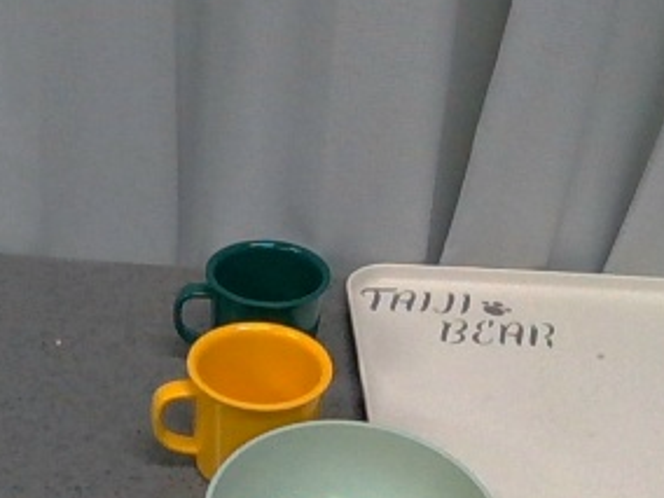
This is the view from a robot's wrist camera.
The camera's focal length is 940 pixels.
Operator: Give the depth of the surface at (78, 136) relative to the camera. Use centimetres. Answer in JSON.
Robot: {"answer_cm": 65.8}
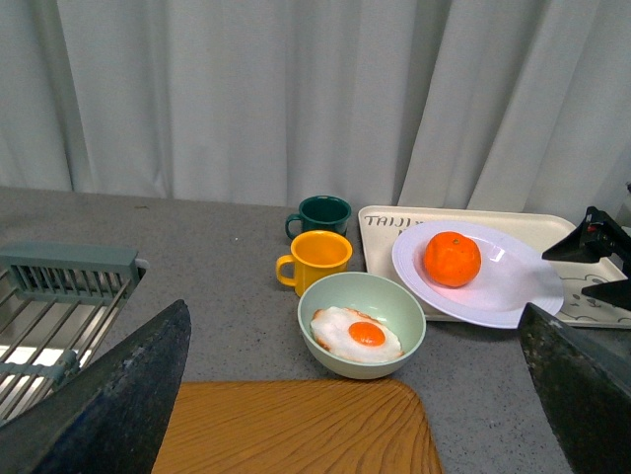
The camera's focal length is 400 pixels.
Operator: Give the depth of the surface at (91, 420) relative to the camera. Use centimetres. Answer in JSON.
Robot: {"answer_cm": 6.2}
